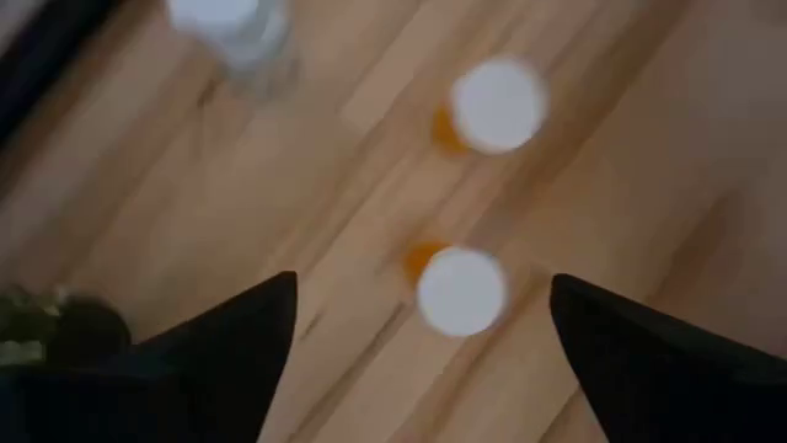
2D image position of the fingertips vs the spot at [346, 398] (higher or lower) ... higher
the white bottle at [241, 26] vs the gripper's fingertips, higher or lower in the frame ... higher
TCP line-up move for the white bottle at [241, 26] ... left: 3 in, up: 3 in
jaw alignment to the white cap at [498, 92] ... right: 2 in, up: 2 in
